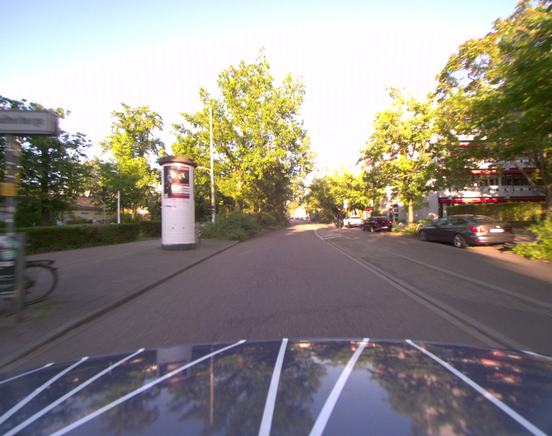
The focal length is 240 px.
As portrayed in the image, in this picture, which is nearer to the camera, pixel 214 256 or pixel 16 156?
pixel 214 256

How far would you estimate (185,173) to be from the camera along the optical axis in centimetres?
1090

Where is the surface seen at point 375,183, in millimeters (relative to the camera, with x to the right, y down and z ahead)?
(8575, -2907, 20061)

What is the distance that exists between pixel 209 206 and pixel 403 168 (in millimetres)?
27646

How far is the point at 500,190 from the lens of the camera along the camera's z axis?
114 feet

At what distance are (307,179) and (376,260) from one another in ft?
63.7

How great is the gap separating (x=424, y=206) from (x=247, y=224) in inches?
1123

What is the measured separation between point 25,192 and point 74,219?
25347 millimetres

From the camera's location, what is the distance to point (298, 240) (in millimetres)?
16187

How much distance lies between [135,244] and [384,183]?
56.3 feet

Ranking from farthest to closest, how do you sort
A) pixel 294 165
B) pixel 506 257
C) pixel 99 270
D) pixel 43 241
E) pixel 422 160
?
pixel 294 165, pixel 422 160, pixel 43 241, pixel 506 257, pixel 99 270

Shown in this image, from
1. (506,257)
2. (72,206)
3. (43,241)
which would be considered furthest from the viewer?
(72,206)

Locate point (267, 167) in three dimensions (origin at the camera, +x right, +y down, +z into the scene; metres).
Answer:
(-0.72, -4.80, 22.90)

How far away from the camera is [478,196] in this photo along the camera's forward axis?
33.9 meters

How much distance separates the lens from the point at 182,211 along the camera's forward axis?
1082cm

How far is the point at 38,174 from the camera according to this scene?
16.9 meters

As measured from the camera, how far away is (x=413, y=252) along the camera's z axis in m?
10.3

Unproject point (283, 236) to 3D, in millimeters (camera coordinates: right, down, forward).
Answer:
(720, 1549, 20098)

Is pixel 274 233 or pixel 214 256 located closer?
pixel 214 256

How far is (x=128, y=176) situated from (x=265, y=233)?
12620 mm

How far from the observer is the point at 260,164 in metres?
24.1

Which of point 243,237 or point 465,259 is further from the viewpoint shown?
point 243,237

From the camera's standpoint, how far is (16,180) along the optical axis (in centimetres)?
1872
